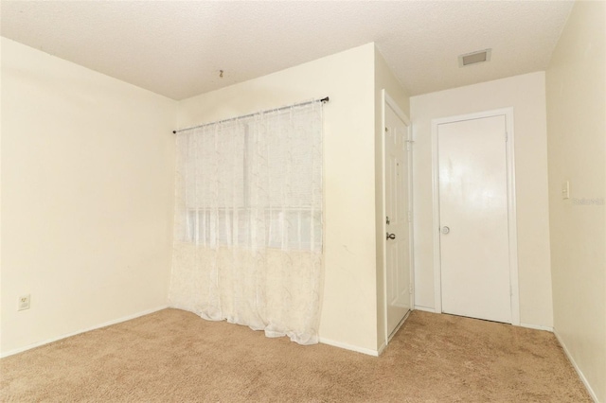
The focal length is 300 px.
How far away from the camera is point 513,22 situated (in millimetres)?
2152

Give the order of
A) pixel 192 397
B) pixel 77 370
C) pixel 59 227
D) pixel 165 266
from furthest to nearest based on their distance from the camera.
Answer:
pixel 165 266, pixel 59 227, pixel 77 370, pixel 192 397

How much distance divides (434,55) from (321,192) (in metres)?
1.56

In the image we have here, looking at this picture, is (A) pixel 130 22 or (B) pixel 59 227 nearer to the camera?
(A) pixel 130 22

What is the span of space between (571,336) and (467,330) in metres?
0.78

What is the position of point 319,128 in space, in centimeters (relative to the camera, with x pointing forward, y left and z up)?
(261, -15, 64)

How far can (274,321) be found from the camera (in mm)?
2744

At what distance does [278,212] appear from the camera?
2805 mm

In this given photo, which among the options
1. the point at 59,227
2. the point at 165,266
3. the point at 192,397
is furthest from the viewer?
the point at 165,266

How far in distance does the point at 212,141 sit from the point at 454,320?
3195mm

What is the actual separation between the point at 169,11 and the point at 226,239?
2.03 metres

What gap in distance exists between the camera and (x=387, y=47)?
2.50 metres

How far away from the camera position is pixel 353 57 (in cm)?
250

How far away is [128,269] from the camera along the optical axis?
3160mm

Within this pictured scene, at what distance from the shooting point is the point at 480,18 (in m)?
2.11

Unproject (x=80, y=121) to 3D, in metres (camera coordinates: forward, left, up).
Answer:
(2.79, 2.08, 0.75)

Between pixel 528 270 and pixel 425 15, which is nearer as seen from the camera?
pixel 425 15

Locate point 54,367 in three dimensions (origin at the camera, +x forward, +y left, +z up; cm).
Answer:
(215, 179, -120)

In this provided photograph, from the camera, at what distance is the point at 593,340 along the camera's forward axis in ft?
5.68

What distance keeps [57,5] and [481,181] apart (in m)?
3.88

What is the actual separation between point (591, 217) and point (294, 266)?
2056 mm

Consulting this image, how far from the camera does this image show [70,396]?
1812 millimetres
